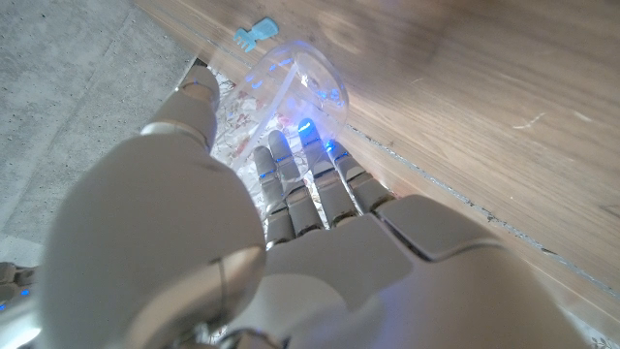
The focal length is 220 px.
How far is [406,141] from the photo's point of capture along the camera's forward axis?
0.23 metres

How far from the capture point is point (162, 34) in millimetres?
673

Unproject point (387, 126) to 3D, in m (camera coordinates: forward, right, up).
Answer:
(0.228, 0.086, 0.051)

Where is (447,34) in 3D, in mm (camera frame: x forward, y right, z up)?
(99, 65, 61)

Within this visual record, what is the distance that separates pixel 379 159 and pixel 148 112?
2.669 ft

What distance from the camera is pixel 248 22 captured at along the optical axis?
0.23 m

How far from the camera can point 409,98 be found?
0.16 meters

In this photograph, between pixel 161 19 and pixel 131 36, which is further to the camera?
pixel 131 36

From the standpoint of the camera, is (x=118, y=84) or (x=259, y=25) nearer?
(x=259, y=25)

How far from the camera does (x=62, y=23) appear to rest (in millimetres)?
509

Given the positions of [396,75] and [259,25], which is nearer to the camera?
[396,75]

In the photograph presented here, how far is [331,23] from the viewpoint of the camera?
143 millimetres

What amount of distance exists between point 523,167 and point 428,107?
0.232ft

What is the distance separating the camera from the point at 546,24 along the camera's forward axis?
7.4cm

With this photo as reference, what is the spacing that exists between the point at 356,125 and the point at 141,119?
810 millimetres

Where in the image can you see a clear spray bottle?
[294, 82]

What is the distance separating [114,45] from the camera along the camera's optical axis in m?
0.60

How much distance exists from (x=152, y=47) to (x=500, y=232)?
93.6cm
